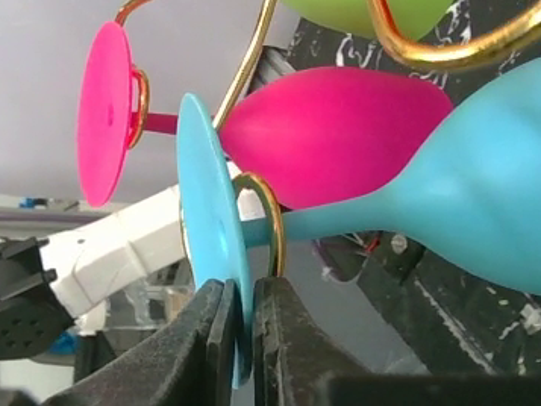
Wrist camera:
<question>Depth estimate for the spot at pixel [14, 320], please. Answer in cm.</question>
<answer>47.8 cm.</answer>
<question>Which is further off, the spot at pixel [241, 150] or the spot at pixel [111, 271]?</question>
<answer>The spot at pixel [111, 271].</answer>
<question>Along the viewing direction, how far away is the spot at pixel [288, 120]? Answer in cm.</question>
<answer>27.7 cm.</answer>
<question>depth from camera for the spot at pixel [503, 323]
Answer in cm.</question>
<answer>47.0 cm.</answer>
<question>Is the spot at pixel [300, 35] in excess of 30 cm from the lens?</question>
<answer>Yes.</answer>
